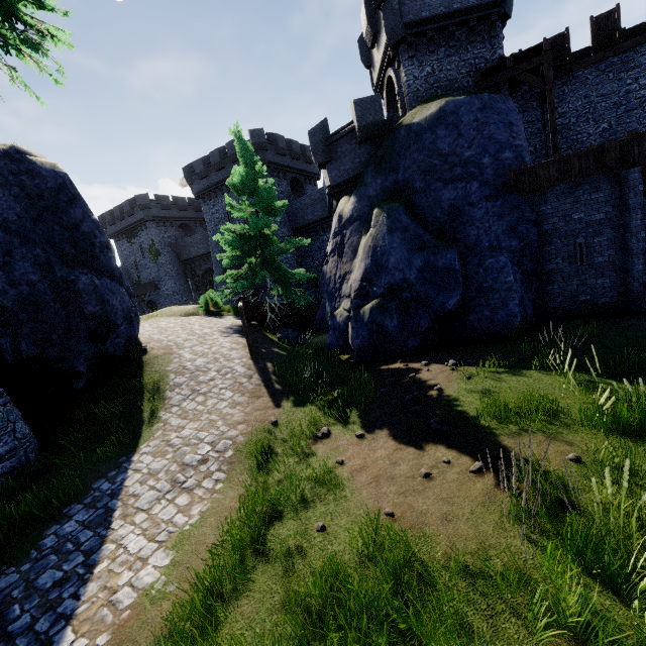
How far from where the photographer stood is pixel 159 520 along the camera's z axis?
5.91 metres

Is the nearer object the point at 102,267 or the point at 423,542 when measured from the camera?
the point at 423,542

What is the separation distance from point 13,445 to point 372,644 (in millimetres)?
10251

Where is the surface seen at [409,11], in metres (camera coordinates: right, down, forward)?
(4.08, -14.72, 15.27)

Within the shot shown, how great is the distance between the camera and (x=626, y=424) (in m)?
5.36

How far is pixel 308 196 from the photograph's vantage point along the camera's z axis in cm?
3053

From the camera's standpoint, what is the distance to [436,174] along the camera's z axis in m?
13.5

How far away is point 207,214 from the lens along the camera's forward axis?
119 ft

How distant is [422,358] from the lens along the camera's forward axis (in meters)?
11.1

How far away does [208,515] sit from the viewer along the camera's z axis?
5801 mm

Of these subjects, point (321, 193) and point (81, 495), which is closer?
point (81, 495)

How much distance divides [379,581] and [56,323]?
1086 cm

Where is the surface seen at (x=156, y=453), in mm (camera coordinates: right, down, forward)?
(-4102, 3230, 7980)

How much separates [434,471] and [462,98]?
14.7 m

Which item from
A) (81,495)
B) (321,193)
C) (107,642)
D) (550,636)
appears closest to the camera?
(550,636)

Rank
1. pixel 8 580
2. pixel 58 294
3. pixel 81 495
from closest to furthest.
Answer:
pixel 8 580, pixel 81 495, pixel 58 294

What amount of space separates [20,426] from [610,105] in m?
26.5

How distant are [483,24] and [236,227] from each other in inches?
616

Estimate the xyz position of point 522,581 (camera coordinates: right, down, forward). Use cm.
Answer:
(219, 285, 355)

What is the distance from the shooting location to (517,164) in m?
12.6

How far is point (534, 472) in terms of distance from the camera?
15.3ft

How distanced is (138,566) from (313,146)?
63.1ft

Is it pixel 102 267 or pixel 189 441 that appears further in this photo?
pixel 102 267
